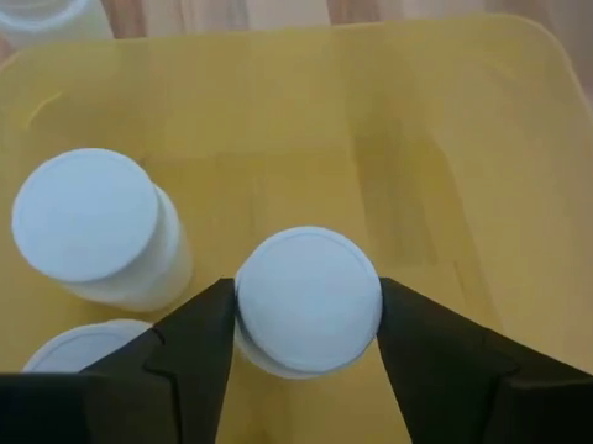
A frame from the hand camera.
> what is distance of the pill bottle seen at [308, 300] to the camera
roughly 9.7 cm
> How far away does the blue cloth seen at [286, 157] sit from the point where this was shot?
not in frame
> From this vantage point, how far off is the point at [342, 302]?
roughly 9.8 cm
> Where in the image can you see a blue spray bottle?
not found
